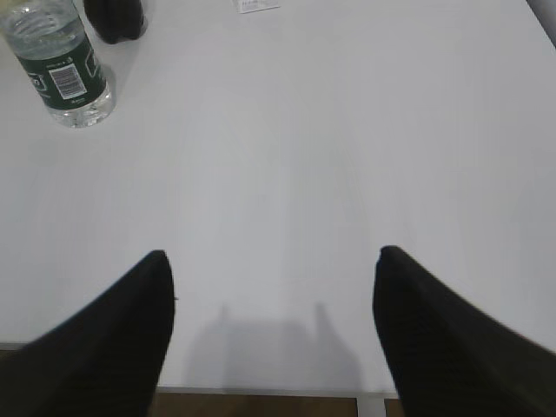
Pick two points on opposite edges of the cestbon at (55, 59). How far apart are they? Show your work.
Actual size ≈ 5.4 cm
Edge pixels: (27, 74), (91, 42)
Size in the image = sqrt((91 - 27)^2 + (74 - 42)^2) = 72 px
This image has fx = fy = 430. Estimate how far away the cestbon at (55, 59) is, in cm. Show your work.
Depth = focal length * actual size / size in the image = 430 * 5.4 / 72 = 32.2 cm
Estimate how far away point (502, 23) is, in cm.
45.4
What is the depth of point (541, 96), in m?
0.389
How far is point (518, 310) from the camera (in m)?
0.278
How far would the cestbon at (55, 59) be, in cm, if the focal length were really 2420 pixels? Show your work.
Depth = focal length * actual size / size in the image = 2420 * 5.4 / 72 = 181.5 cm
